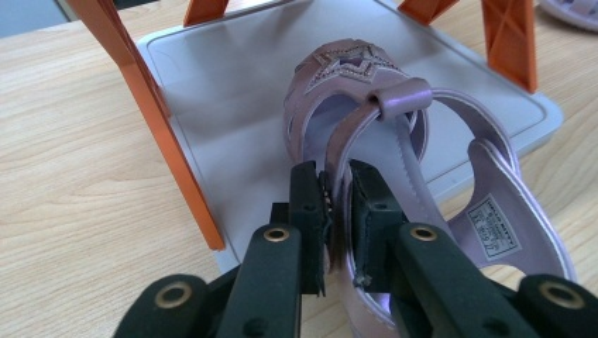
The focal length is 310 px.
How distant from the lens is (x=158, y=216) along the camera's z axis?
0.177m

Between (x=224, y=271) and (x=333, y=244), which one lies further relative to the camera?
(x=224, y=271)

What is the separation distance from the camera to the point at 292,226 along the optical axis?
7.8 centimetres

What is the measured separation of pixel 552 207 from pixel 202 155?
20.8cm

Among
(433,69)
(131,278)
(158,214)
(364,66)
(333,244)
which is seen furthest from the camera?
(433,69)

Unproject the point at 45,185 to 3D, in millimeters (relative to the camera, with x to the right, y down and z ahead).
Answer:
(-161, 10, 193)

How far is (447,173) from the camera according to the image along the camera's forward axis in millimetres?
179

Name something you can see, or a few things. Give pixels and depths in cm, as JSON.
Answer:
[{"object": "lilac sandal", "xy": [367, 78], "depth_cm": 11.7}]

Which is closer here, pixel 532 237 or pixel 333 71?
pixel 532 237

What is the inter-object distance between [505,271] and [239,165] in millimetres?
152

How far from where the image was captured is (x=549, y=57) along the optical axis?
0.258m

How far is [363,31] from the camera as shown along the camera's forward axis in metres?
0.273

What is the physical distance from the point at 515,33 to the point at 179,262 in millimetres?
257

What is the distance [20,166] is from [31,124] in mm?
42

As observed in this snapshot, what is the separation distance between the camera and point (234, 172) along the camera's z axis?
18.4cm

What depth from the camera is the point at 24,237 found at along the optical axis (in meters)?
0.172

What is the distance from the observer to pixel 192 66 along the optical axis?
0.821 ft

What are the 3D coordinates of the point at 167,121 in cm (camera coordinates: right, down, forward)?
(-5.9, -2.1, 13.7)
